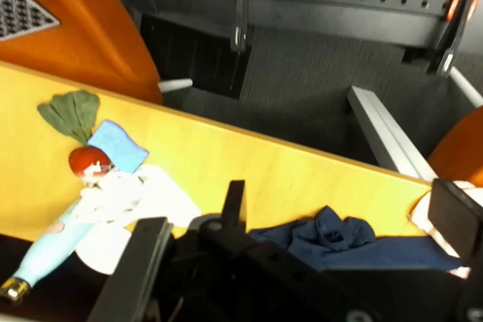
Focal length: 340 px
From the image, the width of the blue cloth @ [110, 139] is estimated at 6.1 cm.
